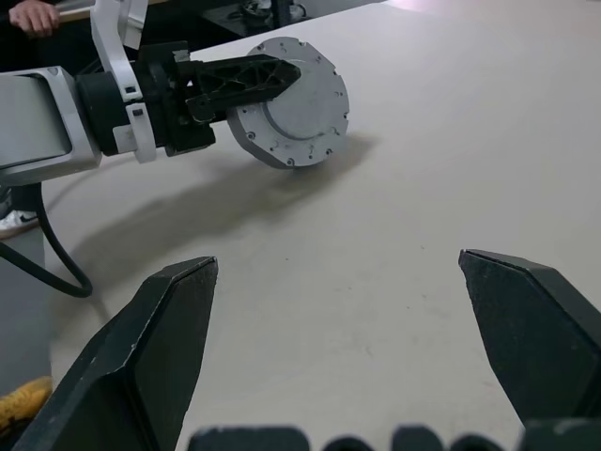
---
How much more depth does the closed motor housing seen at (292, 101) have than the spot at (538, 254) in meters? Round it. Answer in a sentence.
Seen from the camera, the closed motor housing seen at (292, 101) lies further off than the spot at (538, 254) by about 0.05 m.
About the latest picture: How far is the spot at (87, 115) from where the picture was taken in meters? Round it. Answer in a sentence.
The distance from the camera to the spot at (87, 115) comes out to 0.21 m.
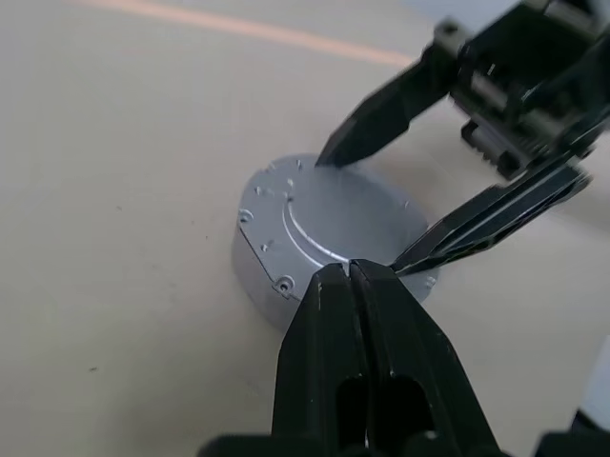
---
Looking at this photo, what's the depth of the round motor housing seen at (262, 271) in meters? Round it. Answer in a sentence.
The range from the camera to the round motor housing seen at (262, 271) is 0.14 m.
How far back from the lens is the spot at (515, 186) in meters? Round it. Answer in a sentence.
From where the picture was taken, the spot at (515, 186) is about 0.13 m away.
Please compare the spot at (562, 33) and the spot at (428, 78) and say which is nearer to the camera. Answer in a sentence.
Comparing the spot at (562, 33) and the spot at (428, 78), the smaller distance from the camera belongs to the spot at (562, 33).
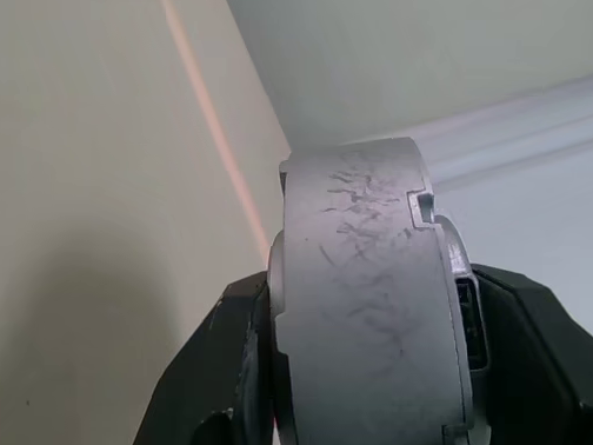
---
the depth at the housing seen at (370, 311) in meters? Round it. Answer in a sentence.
In camera coordinates, the housing seen at (370, 311) has a depth of 0.07 m.
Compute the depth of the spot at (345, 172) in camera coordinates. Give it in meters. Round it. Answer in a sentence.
The spot at (345, 172) appears at a camera distance of 0.09 m.
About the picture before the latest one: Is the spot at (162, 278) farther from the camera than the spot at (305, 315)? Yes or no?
Yes
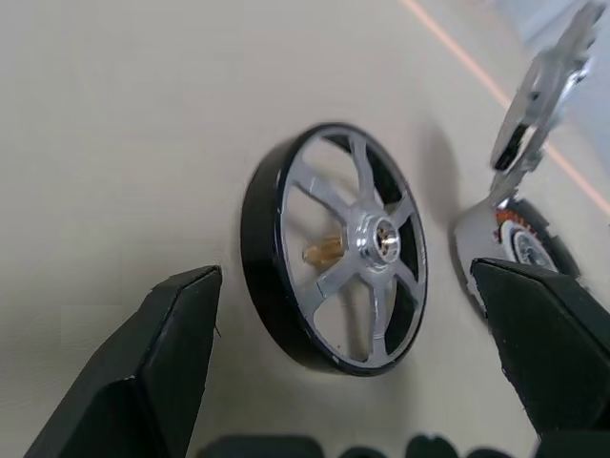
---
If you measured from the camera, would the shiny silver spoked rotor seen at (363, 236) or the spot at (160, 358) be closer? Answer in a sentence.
The shiny silver spoked rotor seen at (363, 236) and the spot at (160, 358) differ in depth, and the closer of them is the spot at (160, 358).
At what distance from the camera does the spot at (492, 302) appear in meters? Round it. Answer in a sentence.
From the lens, the spot at (492, 302) is about 0.10 m away.
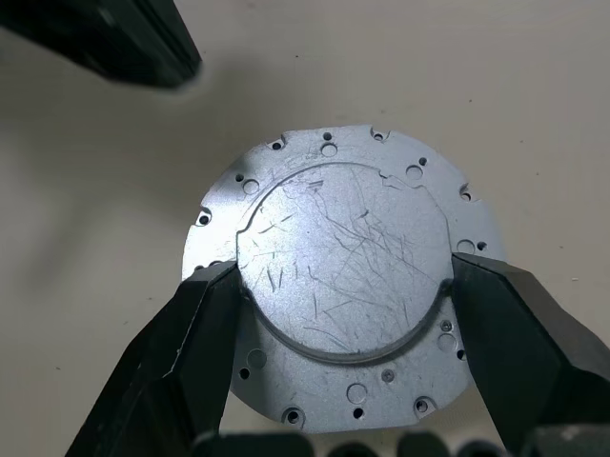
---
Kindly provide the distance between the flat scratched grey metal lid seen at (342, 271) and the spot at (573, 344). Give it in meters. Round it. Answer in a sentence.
A string stretched from the flat scratched grey metal lid seen at (342, 271) to the spot at (573, 344) would measure 0.05 m.
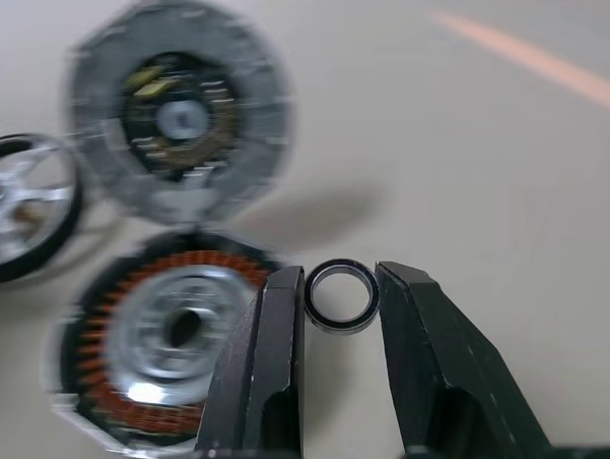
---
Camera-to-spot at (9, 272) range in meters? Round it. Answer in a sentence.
From the lens, the spot at (9, 272) is about 0.20 m away.
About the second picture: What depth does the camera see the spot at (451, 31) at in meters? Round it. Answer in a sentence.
From the lens, the spot at (451, 31) is about 0.16 m away.
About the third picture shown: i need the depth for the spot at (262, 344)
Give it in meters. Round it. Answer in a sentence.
The distance from the camera to the spot at (262, 344) is 0.08 m.
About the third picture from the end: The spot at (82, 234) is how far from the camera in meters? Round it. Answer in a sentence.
The range from the camera to the spot at (82, 234) is 0.09 m.
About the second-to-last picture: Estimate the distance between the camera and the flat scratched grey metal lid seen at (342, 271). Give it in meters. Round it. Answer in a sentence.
Measured from the camera, the flat scratched grey metal lid seen at (342, 271) is 0.09 m away.
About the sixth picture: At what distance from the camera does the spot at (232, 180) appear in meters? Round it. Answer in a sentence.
The spot at (232, 180) is at a depth of 0.17 m.
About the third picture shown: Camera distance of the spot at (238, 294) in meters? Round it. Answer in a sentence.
The camera depth at the spot at (238, 294) is 0.08 m.
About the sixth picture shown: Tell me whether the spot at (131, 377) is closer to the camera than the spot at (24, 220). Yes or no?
Yes
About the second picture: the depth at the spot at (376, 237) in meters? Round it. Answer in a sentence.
The range from the camera to the spot at (376, 237) is 0.16 m.
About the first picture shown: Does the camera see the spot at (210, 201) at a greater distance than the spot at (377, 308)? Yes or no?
Yes
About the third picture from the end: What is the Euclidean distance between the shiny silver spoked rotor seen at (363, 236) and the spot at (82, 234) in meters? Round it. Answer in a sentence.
The distance separating the shiny silver spoked rotor seen at (363, 236) and the spot at (82, 234) is roughly 0.09 m.
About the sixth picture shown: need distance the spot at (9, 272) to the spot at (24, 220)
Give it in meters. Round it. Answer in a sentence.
Going straight from the spot at (9, 272) to the spot at (24, 220) covers 0.03 m.
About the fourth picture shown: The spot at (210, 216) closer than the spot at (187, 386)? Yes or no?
No
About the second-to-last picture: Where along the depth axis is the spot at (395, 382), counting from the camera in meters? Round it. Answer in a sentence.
Seen from the camera, the spot at (395, 382) lies at a depth of 0.09 m.
